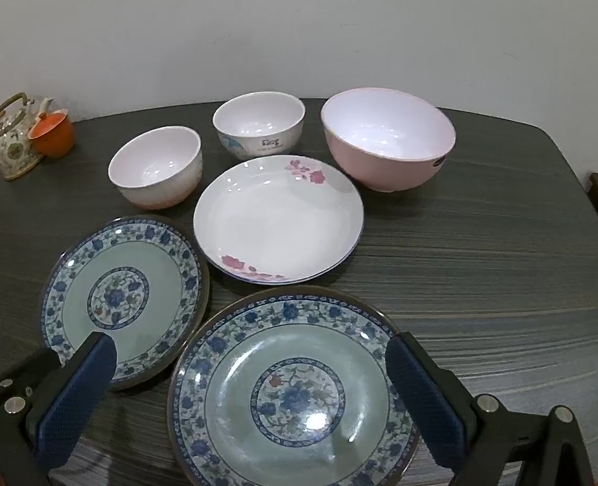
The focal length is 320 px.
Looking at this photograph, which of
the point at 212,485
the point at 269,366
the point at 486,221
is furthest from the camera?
the point at 486,221

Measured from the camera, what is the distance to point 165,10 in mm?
376

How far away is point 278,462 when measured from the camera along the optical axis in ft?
0.65

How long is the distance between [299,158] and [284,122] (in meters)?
0.08

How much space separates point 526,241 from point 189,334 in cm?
39.4

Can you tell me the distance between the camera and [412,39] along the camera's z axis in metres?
0.41

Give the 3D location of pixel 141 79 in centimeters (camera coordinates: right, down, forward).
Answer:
(-27.5, -29.9, 47.3)

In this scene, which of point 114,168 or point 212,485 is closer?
point 212,485

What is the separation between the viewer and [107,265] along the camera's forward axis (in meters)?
0.30

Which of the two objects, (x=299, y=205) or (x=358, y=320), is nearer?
(x=358, y=320)

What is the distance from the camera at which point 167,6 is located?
0.37 m

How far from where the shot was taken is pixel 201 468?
0.18 meters

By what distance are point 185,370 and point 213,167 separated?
0.883 ft

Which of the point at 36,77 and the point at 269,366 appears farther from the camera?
the point at 36,77

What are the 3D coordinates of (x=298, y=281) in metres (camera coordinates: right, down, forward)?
(0.000, 0.033, 0.274)

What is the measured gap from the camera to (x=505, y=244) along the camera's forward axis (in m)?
0.33

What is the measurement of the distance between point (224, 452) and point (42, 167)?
0.57m

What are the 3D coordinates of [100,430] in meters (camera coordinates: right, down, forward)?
(-0.167, 0.167, 0.203)

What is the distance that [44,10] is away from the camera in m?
0.32

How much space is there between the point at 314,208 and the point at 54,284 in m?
0.30

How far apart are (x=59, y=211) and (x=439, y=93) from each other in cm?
63.8

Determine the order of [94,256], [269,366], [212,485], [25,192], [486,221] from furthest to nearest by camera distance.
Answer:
[25,192], [486,221], [94,256], [269,366], [212,485]

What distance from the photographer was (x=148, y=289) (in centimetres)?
28.8
